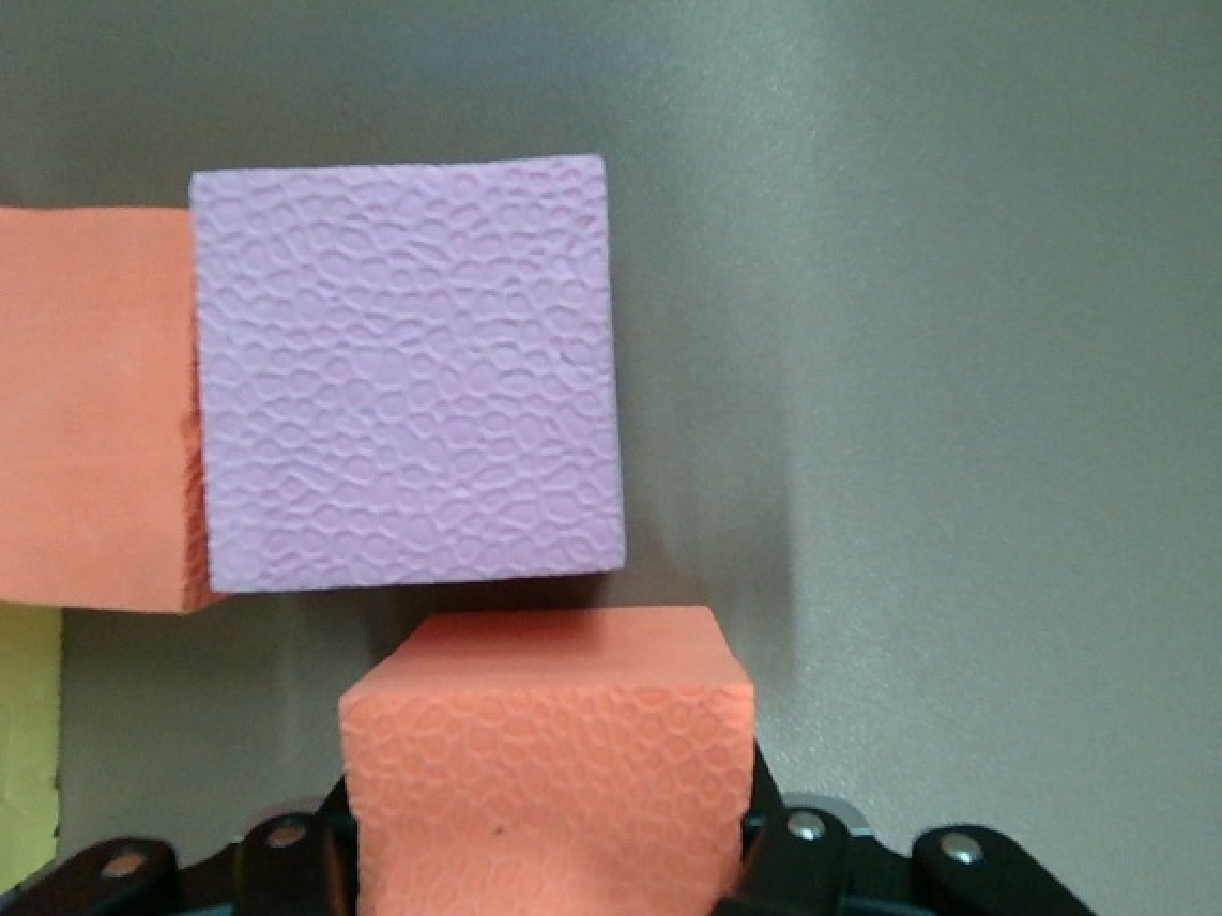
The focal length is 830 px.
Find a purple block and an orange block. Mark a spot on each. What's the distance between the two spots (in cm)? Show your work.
Purple block: pixel (409, 394), depth: about 11.6 cm
Orange block: pixel (553, 765), depth: about 11.2 cm
Offset in the image plane: about 5.4 cm
Depth offset = 11.6 - 11.2 = 0.4 cm
Distance = sqrt(offset in the image plane^2 + depth offset^2) = sqrt(5.4^2 + 0.4^2) = 5.4 cm
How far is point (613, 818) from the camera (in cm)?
11.3
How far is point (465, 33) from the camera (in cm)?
17.9
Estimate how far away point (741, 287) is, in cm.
17.8
